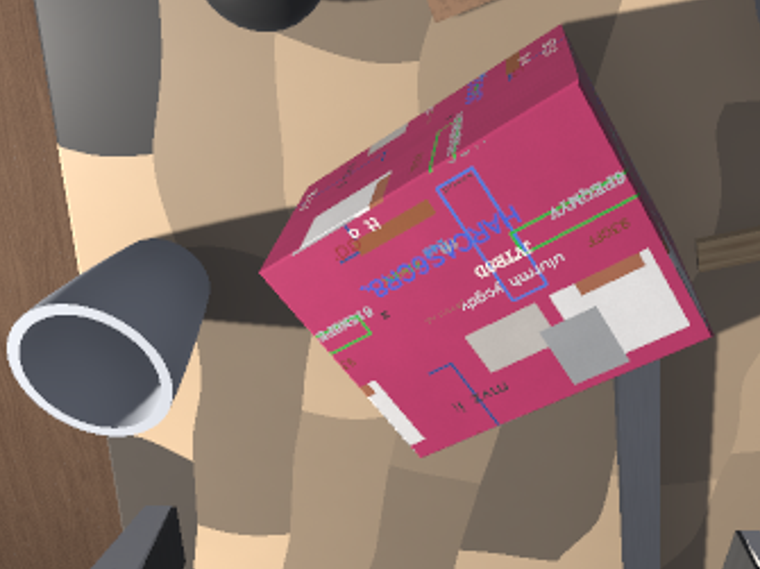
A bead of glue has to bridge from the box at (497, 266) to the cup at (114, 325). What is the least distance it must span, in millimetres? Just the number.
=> 50
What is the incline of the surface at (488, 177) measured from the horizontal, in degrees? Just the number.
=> 0
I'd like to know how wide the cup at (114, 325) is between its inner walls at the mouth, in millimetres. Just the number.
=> 48
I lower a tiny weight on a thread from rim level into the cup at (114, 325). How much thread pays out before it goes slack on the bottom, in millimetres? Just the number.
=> 61
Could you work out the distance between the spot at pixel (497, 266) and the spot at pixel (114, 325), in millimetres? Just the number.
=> 124
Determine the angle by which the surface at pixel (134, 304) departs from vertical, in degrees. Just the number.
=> 6
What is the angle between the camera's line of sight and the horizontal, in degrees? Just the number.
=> 58
